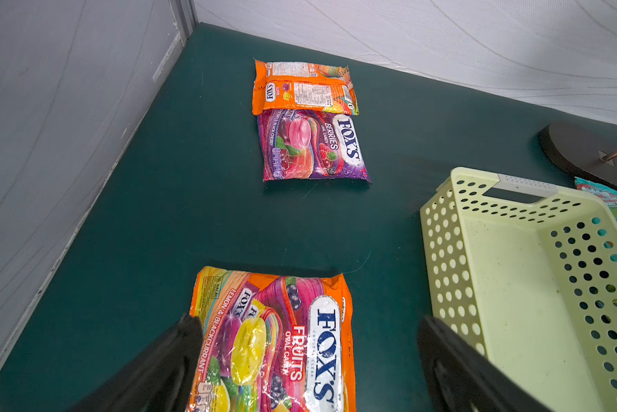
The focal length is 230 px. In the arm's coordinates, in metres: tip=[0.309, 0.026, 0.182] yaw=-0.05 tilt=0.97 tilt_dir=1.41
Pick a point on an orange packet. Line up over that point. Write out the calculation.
Orange packet: pixel (276, 342)
Where the gripper would land: (285, 331)
Gap right in the image: about -0.009 m
Gap up in the image: about -0.009 m
Image right, in the arm's axes = (cos(yaw), sin(yaw)) = (cos(-0.05), sin(-0.05)) = (0.999, -0.050)
Image up, in the arm's axes = (-sin(yaw), cos(yaw)) = (0.050, 0.999)
Move = gap right * image right + gap up * image up = -0.009 * (0.999, -0.050) + (-0.009) * (0.050, 0.999) = (-0.009, -0.009) m
Target = tip + move = (0.309, 0.026) + (-0.009, -0.009) = (0.300, 0.017) m
Length of the move = sqrt((-0.009)^2 + (-0.009)^2) = 0.013 m
Already lined up (within 0.02 m)? 0.013 < 0.02, so yes
